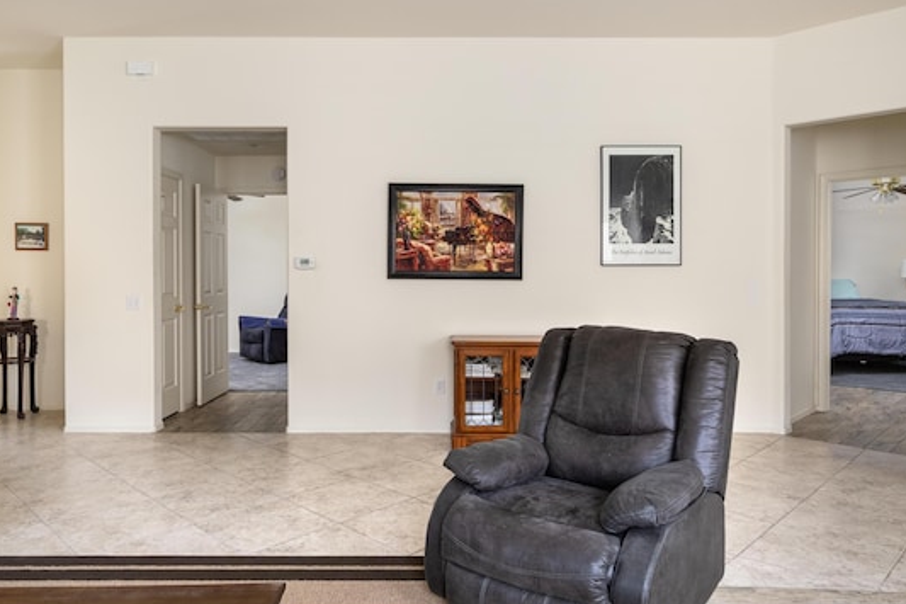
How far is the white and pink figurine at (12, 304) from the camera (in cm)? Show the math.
Edges: (14, 285), (12, 319)
True size ~ 31.1 cm
Size in the image = sqrt((14 - 12)**2 + (319 - 285)**2) = 34 px
Focal length ~ 680 px
Depth = focal length * true size / size in the image = 680 * 31.1 / 34 = 622.0 cm
